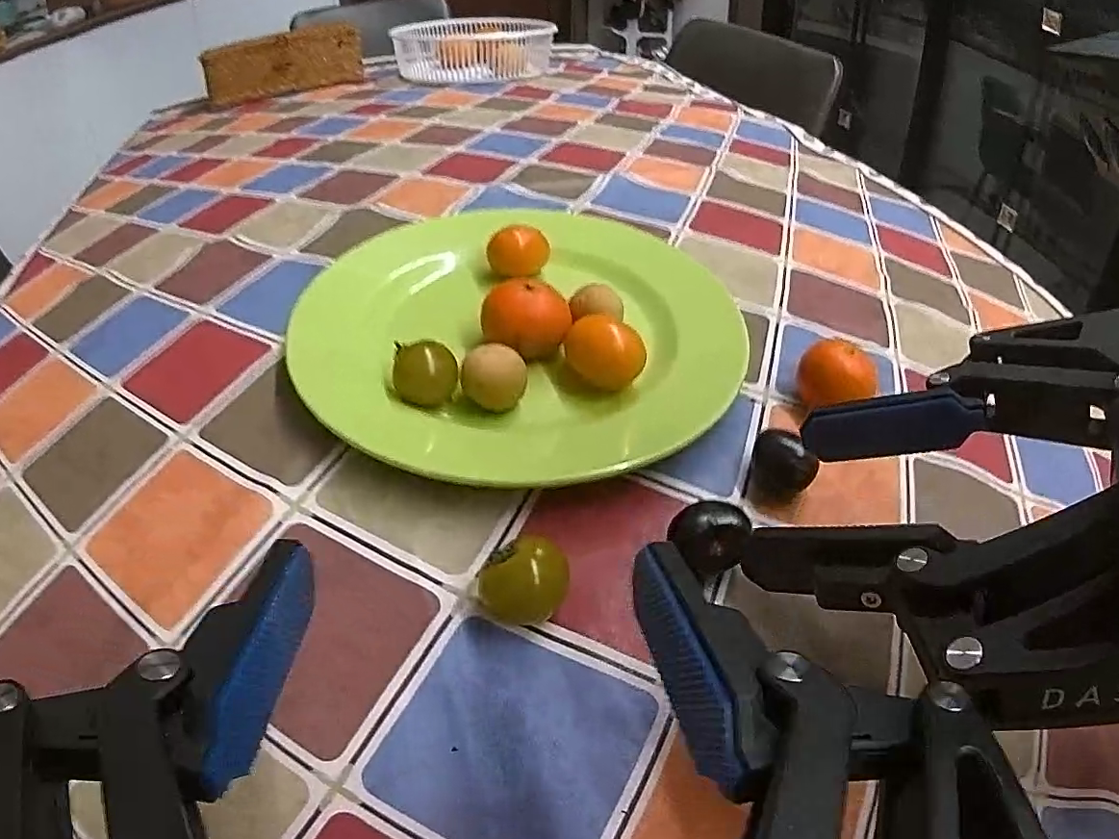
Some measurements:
Seen from the wrist camera, is moving the wicker box at [305, 59] toward the green tomato at [524, 579] a move to the right or to the left?
=> right
Is the green tomato at [524, 579] narrower than 2 in or not? Reply YES or NO.
=> YES
In camera depth, does carrying the wicker box at [305, 59] to the green plate at [418, 280] take it farther from the lens or closer to the lens?
=> closer
How must the green plate at [418, 280] translate in the camera frame (left/right, up/down, forward/back) to arrive where the green tomato at [524, 579] is?
=> right 1.8 in, down 4.7 in, back 6.1 in
To get to the green tomato at [524, 579], does the wicker box at [305, 59] need to travel up or down in the frame?
=> down
